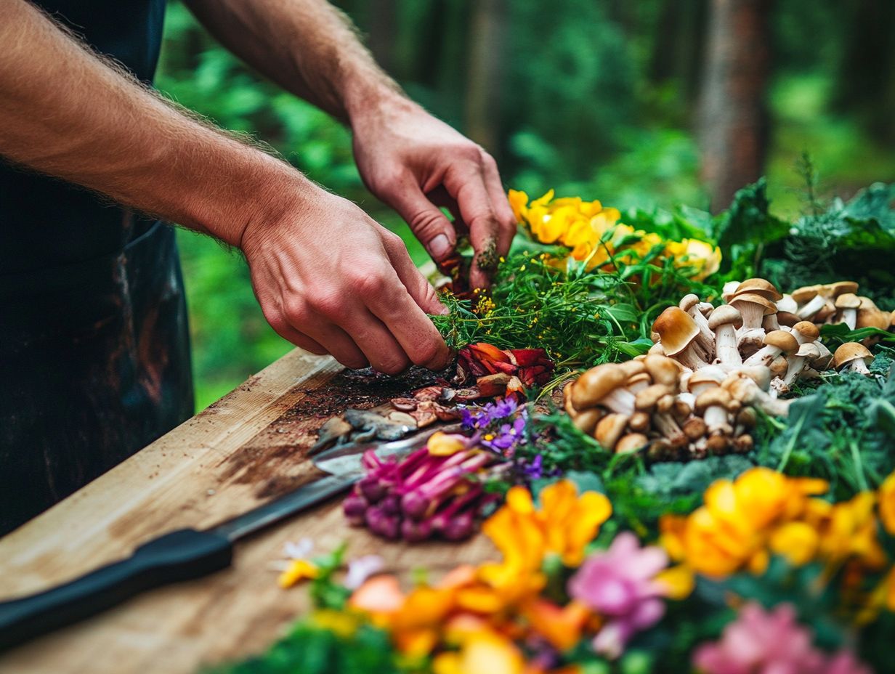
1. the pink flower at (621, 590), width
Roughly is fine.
5 cm
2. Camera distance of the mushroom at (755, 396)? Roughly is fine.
59 cm
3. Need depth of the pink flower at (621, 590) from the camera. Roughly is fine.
45 cm
